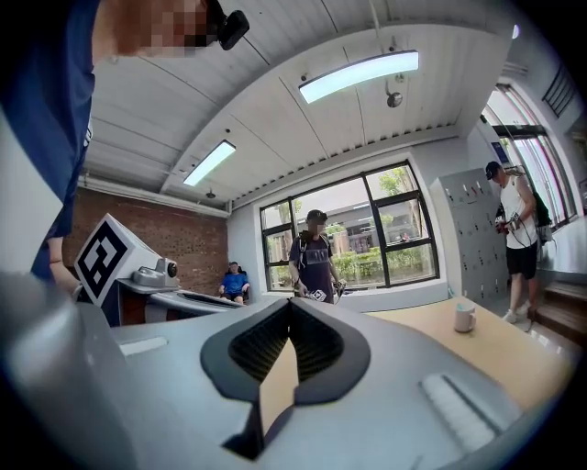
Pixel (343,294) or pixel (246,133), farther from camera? Pixel (343,294)
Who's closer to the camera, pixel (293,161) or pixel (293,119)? Pixel (293,119)
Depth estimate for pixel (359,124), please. 1.61 m
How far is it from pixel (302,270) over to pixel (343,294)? 1.40 m
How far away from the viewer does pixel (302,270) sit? 1.25 m
